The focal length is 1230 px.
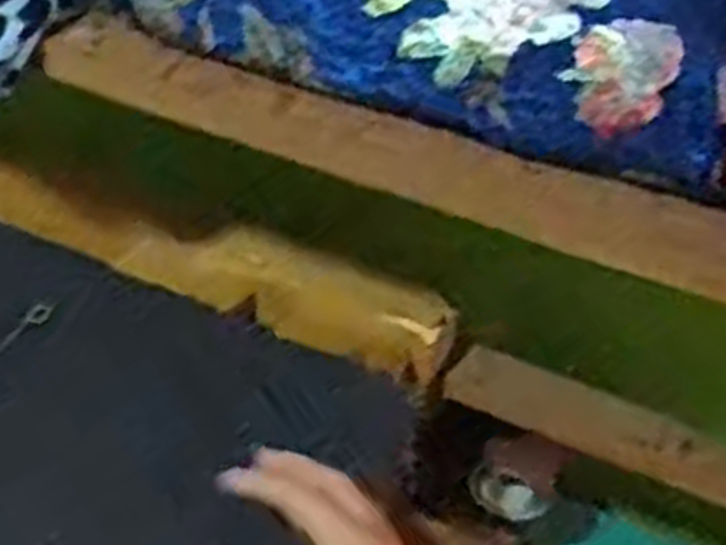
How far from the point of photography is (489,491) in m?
0.887

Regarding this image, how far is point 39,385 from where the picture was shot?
704mm

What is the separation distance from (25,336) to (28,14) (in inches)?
9.17

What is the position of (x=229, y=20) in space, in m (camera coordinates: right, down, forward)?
(-0.059, -0.110, 0.527)

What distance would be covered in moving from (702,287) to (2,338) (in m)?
0.416

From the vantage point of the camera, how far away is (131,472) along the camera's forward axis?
2.204 feet

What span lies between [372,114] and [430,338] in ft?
0.788

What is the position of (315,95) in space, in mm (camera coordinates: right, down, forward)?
(-22, -77, 530)

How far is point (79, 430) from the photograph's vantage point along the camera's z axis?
2.261 feet

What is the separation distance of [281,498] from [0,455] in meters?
0.226

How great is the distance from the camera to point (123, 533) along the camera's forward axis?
0.650 m

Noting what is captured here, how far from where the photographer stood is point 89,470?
0.677 m

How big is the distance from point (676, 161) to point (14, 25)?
29.2 cm

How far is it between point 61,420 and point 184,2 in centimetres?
27.7

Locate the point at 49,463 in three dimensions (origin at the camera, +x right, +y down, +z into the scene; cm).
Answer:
(-17.8, 10.8, 68.3)

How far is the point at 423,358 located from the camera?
2.405 feet

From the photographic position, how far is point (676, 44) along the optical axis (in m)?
0.473

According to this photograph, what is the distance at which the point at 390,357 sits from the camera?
73.4 cm
